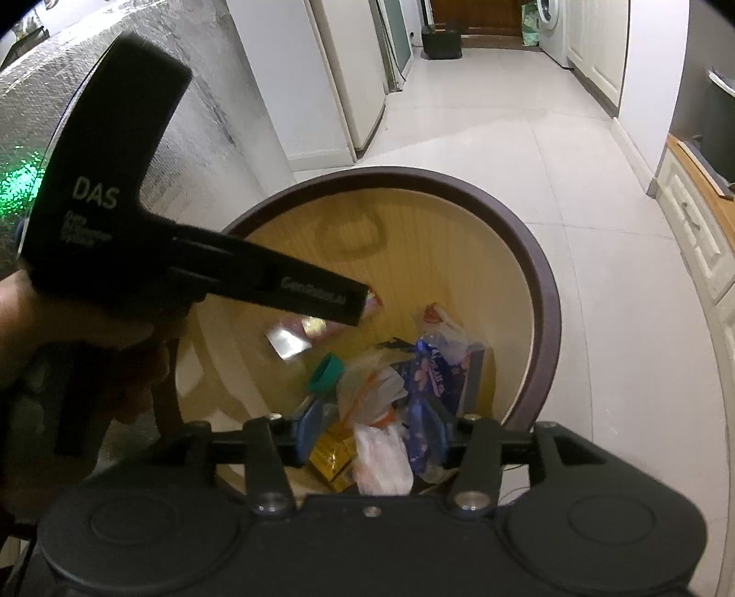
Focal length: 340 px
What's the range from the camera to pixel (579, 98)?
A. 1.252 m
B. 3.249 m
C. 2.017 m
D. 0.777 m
A. 1.252 m
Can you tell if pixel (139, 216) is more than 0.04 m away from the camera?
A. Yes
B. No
A. Yes
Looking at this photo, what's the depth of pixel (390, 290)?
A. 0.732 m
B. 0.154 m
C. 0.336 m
C. 0.336 m
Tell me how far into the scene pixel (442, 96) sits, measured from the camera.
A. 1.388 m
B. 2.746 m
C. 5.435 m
A. 1.388 m
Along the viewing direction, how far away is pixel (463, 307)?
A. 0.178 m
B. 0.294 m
B. 0.294 m
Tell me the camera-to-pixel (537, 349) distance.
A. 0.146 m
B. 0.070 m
A. 0.146 m
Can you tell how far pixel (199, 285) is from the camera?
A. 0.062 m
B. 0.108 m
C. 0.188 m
B. 0.108 m
